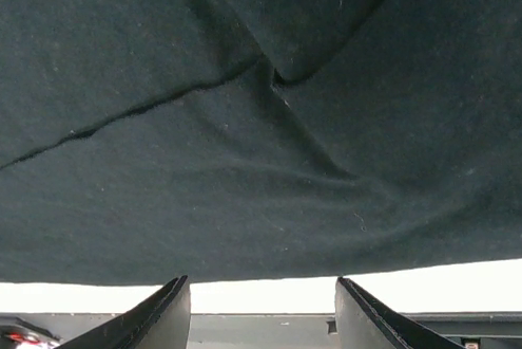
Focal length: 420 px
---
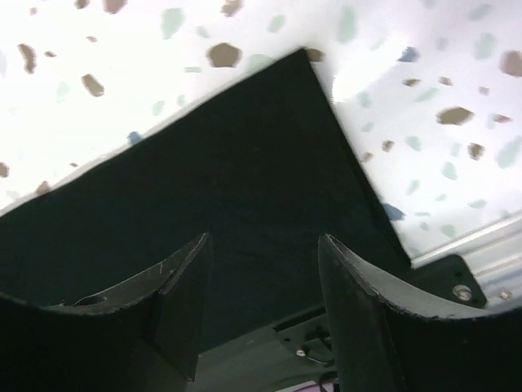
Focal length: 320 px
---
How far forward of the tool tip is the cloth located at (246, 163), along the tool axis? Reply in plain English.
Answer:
Ignoring sideways offset, the cloth located at (246, 163) is ahead of the fingertips along the tool axis by 9.6 centimeters.
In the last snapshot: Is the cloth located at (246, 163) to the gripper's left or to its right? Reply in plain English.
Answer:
Aligning the TCP with the cloth located at (246, 163) requires a shift to the left.
